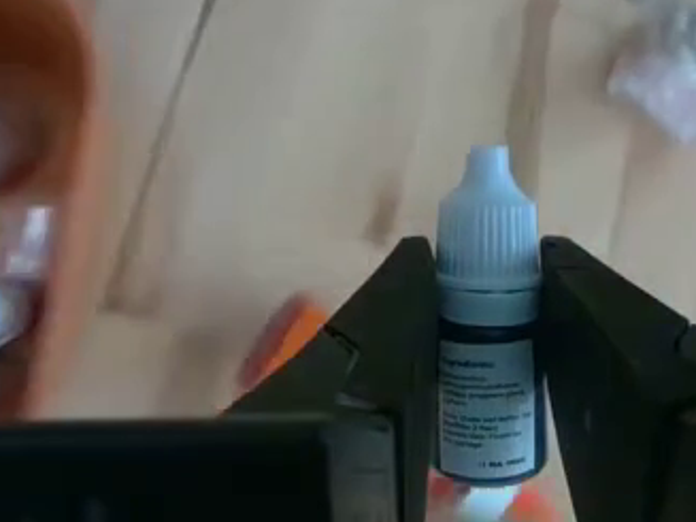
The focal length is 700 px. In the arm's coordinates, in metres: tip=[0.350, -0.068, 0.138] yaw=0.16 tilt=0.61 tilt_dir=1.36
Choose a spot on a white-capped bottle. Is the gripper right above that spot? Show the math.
White-capped bottle: at (484, 337)
Spot straight below the gripper: (500, 277)
Gap right in the picture ~ -0.006 m
Gap up in the picture ~ -0.008 m
Picture right, in the arm's axes = (cos(yaw), sin(yaw)) = (cos(0.16), sin(0.16)) = (0.987, 0.159)
Picture up, in the arm's axes = (-sin(yaw), cos(yaw)) = (-0.159, 0.987)
Move = gap right * picture right + gap up * picture up = -0.006 * (0.987, 0.159) + (-0.008) * (-0.159, 0.987) = (-0.005, -0.009) m
New position = tip + move = (0.350, -0.068) + (-0.005, -0.009) = (0.345, -0.077) m
Distance to move = sqrt((-0.005)**2 + (-0.009)**2) = 0.010 m
Lined up (within 0.02 m)? 0.010 < 0.02, so yes
